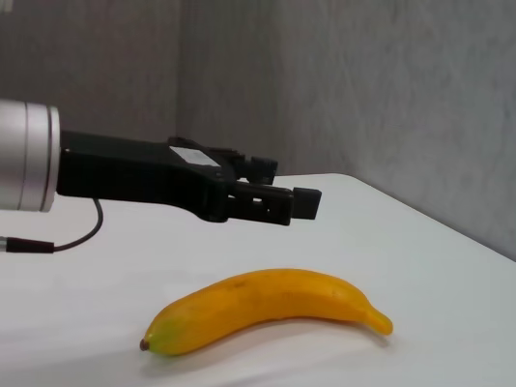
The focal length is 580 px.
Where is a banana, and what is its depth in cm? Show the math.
Pixel: (243, 300)
Endpoints: (155, 318), (366, 298)
Apparent size = sqrt((366 - 155)^2 + (318 - 298)^2) = 212 px
Actual size: about 17.7 cm
Depth = focal length * actual size / apparent size = 580 * 17.7 / 212 = 48.4 cm
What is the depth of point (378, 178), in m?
0.870
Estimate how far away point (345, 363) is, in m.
0.454
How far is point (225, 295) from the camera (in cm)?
45.4
